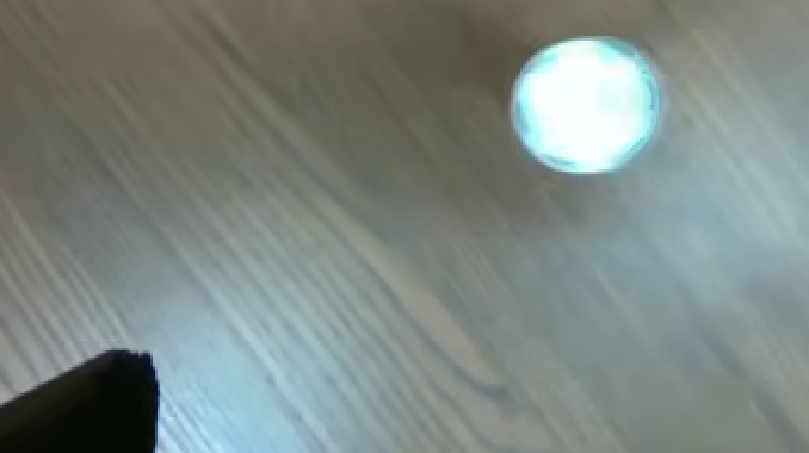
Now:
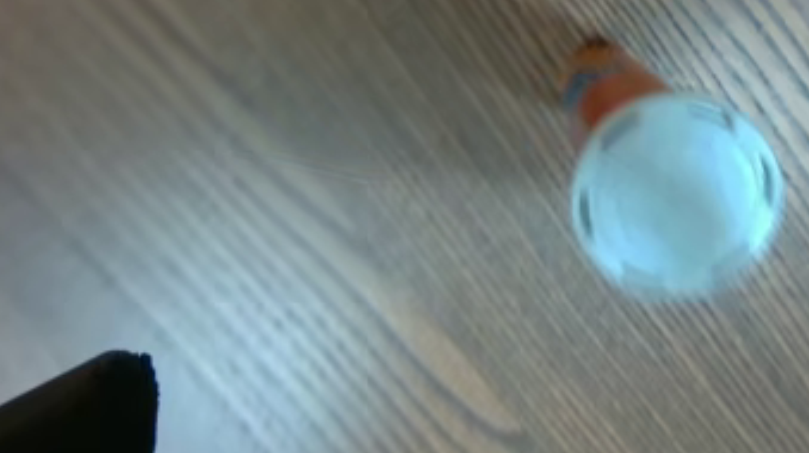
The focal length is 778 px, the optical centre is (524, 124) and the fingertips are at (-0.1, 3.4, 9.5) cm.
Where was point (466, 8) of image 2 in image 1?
[468, 39]
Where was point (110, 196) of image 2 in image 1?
[175, 181]
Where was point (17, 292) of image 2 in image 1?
[95, 259]
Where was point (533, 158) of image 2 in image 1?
[510, 156]
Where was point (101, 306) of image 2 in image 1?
[160, 270]
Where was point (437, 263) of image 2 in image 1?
[431, 237]
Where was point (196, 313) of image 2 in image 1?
[236, 276]
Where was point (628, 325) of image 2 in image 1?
[585, 289]
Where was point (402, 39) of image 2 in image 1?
[409, 61]
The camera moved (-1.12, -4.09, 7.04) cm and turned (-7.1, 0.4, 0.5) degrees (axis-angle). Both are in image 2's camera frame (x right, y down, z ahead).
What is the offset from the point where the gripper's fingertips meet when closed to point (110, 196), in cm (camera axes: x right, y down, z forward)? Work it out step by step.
In image 1: (175, 181)
Lens distortion: small
Without the rotation = (175, 181) rotated by (7.1, -0.4, -0.5) degrees = (169, 88)
Shift in y = 88 - 196 = -108 px
Pixels from centre = 88 - 124 = -36 px
Depth = (focal length * move down - pixels from centre * move ahead) / shift = (778 * (-4.09) - (-36) * 7.04) / (-108) = (-3182.02 - (-253.44)) / (-108) = -2928.58 / (-108) = 27.1 cm
Right of the camera = (x - centre x) * depth / focal length = (110 - 524) * 27.1 / 778 = -14.4 cm
Down from the camera = (y - centre y) * depth / focal length = (196 - 124) * 27.1 / 778 = 2.5 cm
From the fingertips = (right, down, depth) - fingertips = (-14.4, 2.5, 27.1) - (-0.1, 3.4, 9.5) = (-14.3, -0.9, 17.6) cm
Would the fingertips close on that exact spot? no
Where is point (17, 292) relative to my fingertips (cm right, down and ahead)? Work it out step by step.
In image 1: (95, 259)
Lens distortion: small
Without the rotation = (95, 259) rotated by (7.1, -0.4, -0.5) degrees = (95, 165)
Shift in y = 165 - 292 = -127 px
Pixels from centre = 165 - 124 = 41 px
Depth = (focal length * move down - pixels from centre * move ahead) / shift = (778 * (-4.09) - 41 * 7.04) / (-127) = (-3182.02 - 288.64) / (-127) = -3470.66 / (-127) = 27.3 cm
Right of the camera: about -18.0 cm
Down from the camera: about 6.0 cm
From the fingertips = (right, down, depth) - fingertips = (-18.0, 6.0, 27.3) - (-0.1, 3.4, 9.5) = (-17.9, 2.6, 17.8) cm
Would the fingertips close on that exact spot? no
